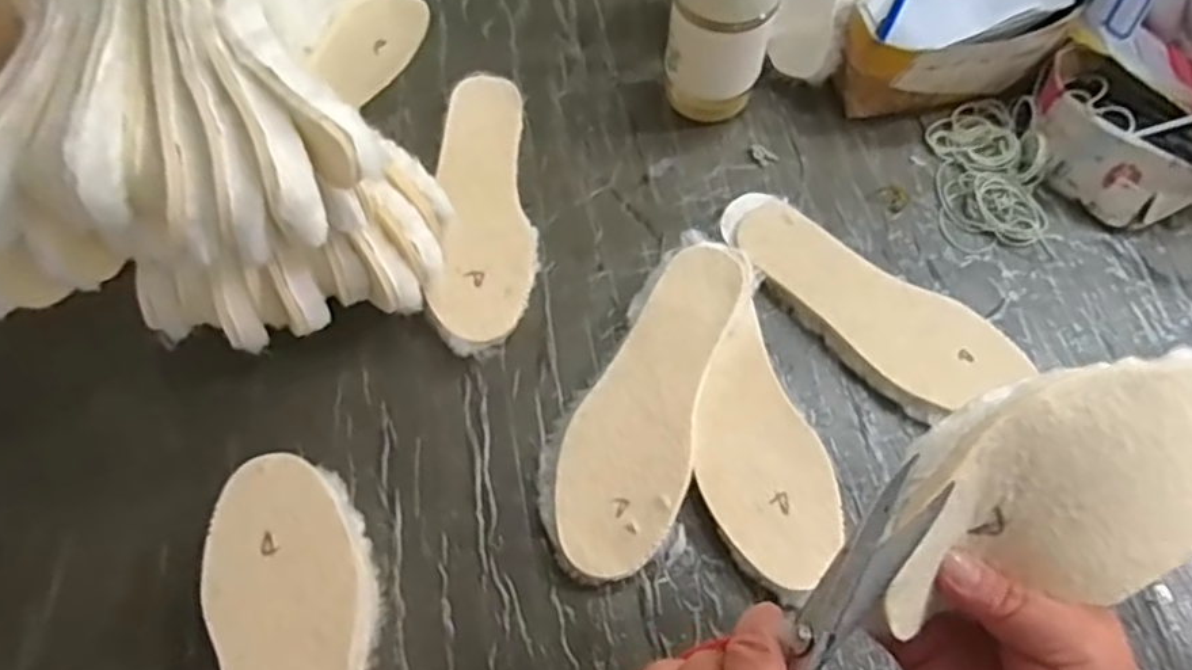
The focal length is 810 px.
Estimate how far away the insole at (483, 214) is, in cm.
66.8
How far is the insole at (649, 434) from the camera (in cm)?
58.6
